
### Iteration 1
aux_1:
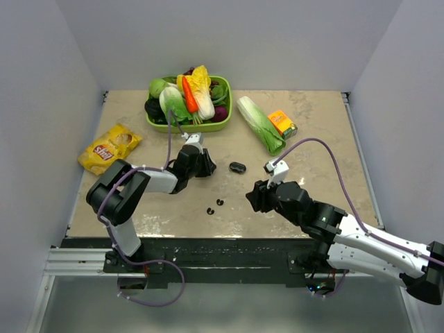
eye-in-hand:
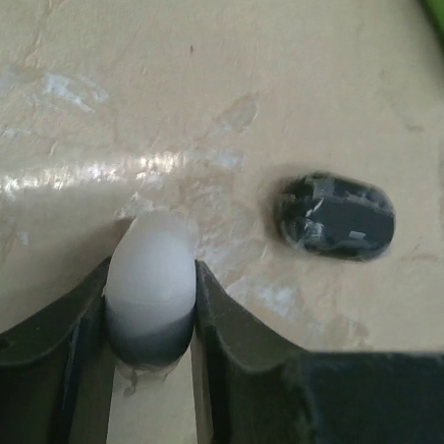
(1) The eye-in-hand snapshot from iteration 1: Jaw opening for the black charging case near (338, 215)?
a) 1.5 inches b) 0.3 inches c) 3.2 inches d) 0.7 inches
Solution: a) 1.5 inches

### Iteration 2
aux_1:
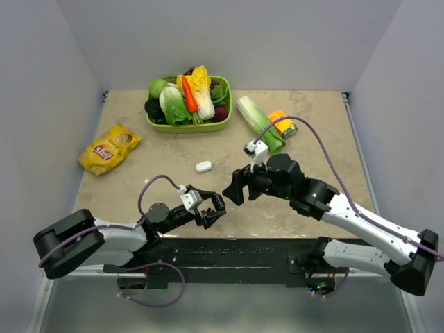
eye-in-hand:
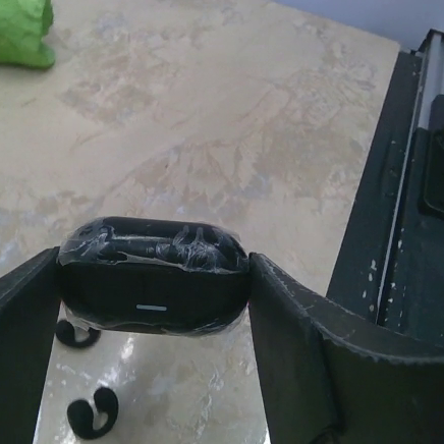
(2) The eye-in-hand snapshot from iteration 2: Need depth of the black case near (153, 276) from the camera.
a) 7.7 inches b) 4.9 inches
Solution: b) 4.9 inches
